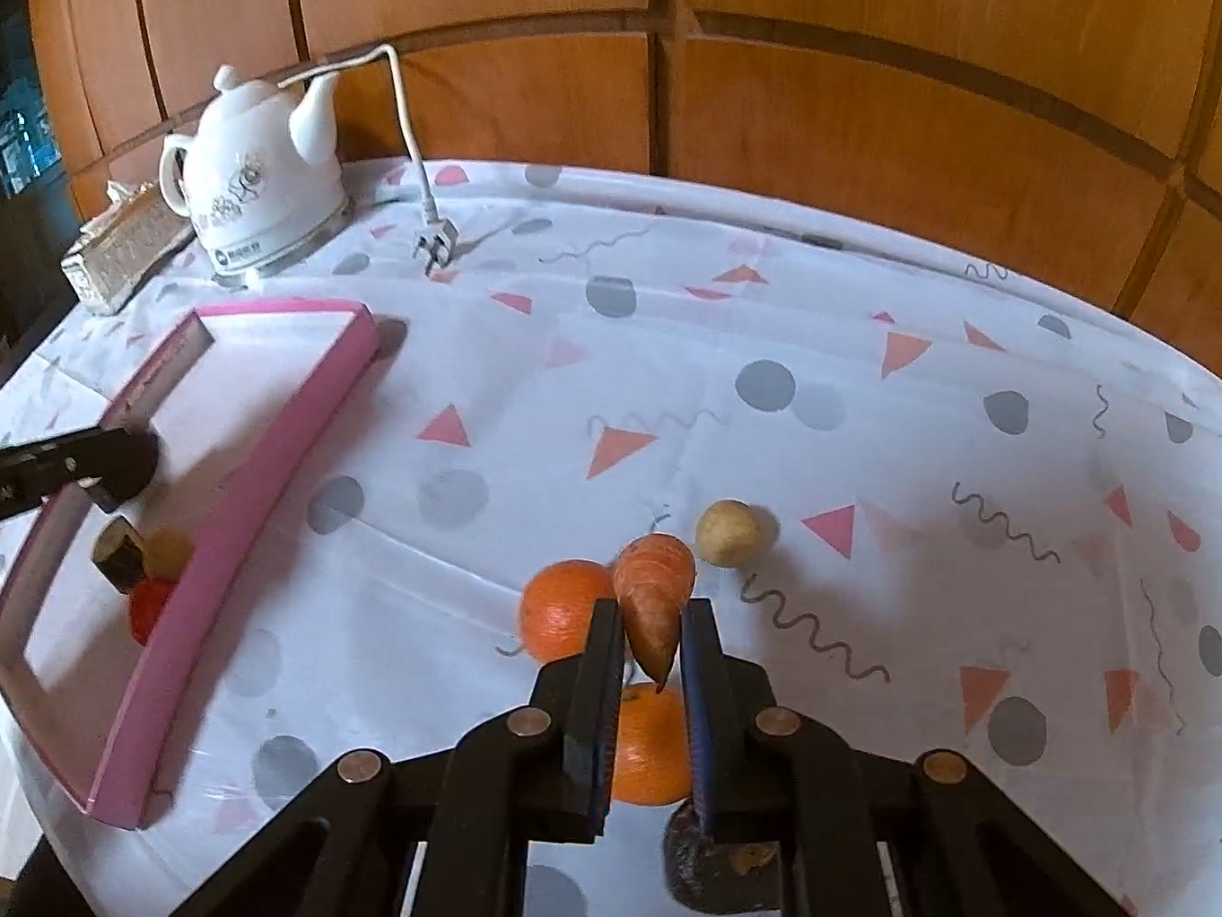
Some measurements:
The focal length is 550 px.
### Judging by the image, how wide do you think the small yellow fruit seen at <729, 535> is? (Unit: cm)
2.6

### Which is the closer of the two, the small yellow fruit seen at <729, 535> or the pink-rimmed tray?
small yellow fruit

